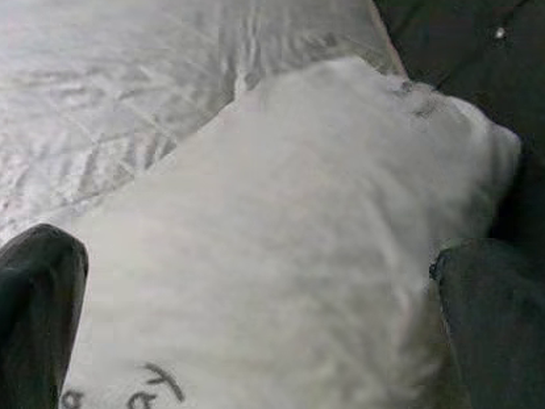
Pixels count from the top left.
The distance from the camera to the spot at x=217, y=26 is 1.080 m.
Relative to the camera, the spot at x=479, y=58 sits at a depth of 0.783 m.
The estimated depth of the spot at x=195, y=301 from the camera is 0.354 m.
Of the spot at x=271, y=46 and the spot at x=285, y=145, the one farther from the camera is the spot at x=271, y=46.
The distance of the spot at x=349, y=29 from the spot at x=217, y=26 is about 0.282 m.
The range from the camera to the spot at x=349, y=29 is 1.168 m.
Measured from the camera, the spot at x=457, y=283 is 0.099 m away.
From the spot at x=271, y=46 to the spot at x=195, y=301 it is 0.785 m.
